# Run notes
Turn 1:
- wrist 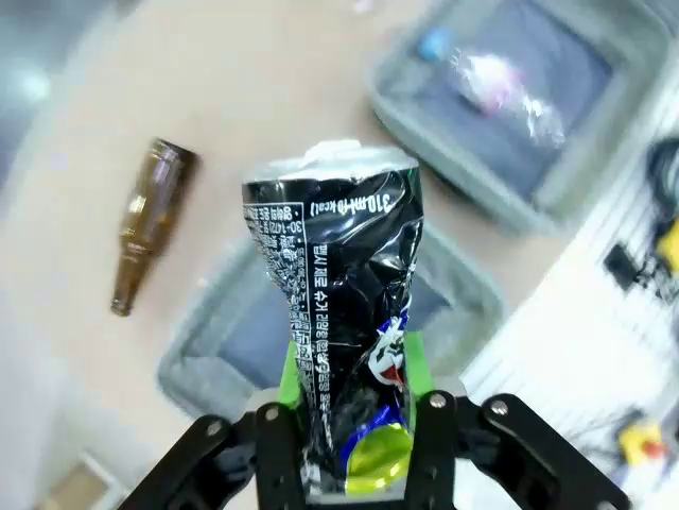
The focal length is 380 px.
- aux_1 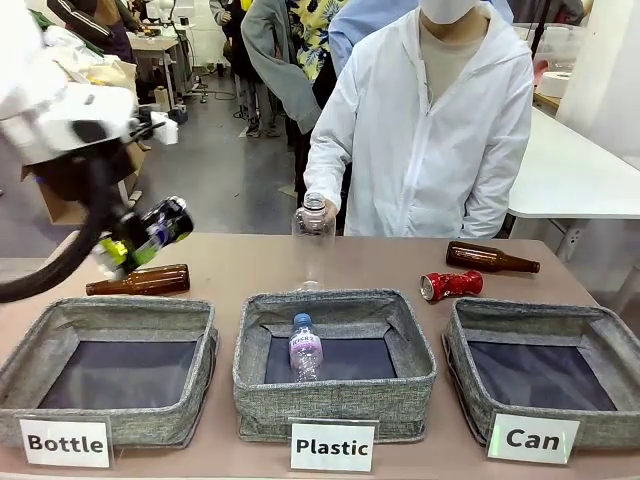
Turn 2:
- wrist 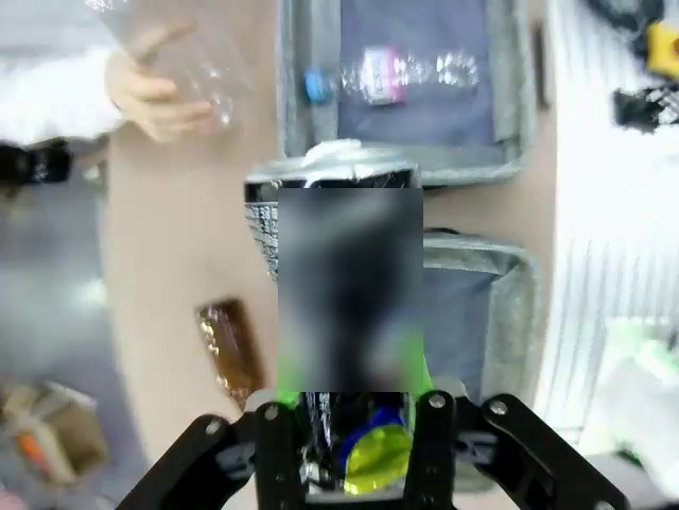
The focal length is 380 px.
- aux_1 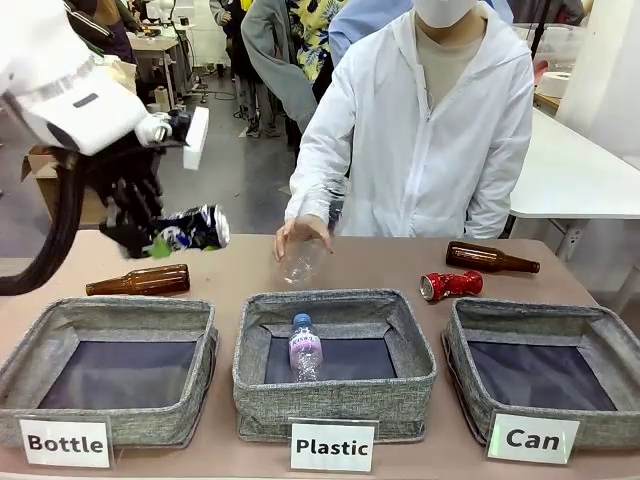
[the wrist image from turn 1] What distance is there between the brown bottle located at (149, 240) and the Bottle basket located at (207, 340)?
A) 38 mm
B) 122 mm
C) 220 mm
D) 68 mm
B)
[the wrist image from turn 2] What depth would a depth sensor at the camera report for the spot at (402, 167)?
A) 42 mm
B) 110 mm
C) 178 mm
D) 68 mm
B)
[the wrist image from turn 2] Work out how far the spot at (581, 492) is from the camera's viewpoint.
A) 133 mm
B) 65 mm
B)
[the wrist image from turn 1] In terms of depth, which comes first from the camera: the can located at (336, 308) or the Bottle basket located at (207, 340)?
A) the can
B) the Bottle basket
A)
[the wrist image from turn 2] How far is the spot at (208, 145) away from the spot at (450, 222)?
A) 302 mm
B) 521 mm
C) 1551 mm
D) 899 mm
A)
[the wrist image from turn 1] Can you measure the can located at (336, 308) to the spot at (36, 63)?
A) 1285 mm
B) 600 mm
B)
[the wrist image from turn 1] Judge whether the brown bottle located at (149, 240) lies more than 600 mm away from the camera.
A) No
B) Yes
A)
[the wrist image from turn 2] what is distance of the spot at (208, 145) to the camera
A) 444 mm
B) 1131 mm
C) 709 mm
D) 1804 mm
A)
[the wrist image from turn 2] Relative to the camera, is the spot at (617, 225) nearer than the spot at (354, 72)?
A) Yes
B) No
B)
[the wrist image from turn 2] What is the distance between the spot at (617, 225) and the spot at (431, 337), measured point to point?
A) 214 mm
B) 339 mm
B)
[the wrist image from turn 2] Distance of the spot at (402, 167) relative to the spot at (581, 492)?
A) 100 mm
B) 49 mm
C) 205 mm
A)
